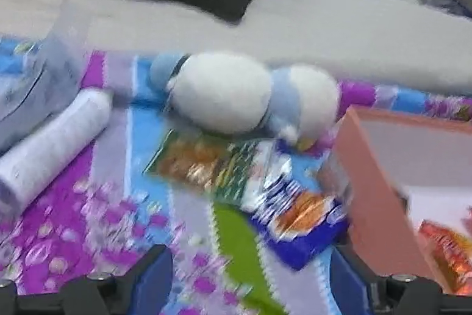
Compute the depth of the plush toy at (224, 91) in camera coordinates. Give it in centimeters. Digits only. 57.4
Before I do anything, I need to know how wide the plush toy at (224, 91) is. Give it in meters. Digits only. 0.106
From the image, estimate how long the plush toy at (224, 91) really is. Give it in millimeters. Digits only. 265
